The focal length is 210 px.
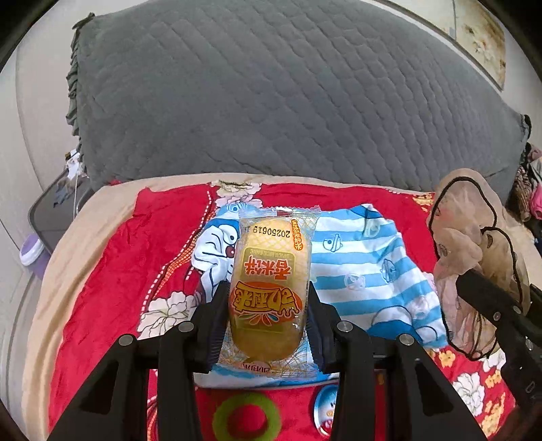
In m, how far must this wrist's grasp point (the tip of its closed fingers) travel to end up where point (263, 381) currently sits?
0.13

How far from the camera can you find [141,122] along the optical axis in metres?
0.41

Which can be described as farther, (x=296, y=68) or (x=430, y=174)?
(x=430, y=174)

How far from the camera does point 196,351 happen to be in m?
0.07

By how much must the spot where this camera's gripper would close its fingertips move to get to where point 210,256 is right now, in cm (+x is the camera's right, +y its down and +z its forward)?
(-7.5, -0.3, 13.5)

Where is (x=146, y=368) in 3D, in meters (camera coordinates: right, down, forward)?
(-0.050, 0.056, 0.062)

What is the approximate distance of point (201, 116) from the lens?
1.419 feet

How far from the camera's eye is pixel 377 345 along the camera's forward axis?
6.7 centimetres

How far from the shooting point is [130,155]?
463 millimetres

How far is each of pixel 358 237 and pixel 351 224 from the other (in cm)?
3.1

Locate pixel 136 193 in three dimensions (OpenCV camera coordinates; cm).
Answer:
(-32.4, -9.6, 43.8)

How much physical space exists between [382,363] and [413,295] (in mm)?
246

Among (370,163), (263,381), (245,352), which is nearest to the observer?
(245,352)

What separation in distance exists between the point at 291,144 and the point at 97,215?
0.51 metres

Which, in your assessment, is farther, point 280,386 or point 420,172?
point 420,172

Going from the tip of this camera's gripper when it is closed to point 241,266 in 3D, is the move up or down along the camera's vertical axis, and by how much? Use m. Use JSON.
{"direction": "up", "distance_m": 0.018}

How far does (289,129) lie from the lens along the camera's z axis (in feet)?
1.54

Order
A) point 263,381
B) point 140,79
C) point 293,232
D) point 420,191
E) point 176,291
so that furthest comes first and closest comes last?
point 420,191 > point 140,79 > point 176,291 > point 263,381 > point 293,232

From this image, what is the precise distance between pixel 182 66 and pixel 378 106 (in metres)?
0.51

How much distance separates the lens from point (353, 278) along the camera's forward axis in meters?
0.30

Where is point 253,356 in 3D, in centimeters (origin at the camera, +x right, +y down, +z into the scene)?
(-0.7, 6.0, 9.0)

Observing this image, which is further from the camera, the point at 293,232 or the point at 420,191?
the point at 420,191

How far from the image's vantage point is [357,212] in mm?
333

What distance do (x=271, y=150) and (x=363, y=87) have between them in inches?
11.93

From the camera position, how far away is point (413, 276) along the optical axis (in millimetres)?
248

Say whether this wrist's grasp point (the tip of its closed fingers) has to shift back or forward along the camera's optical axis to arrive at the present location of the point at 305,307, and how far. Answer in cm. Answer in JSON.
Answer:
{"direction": "back", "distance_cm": 3.1}

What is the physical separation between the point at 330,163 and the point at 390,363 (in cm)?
53.6
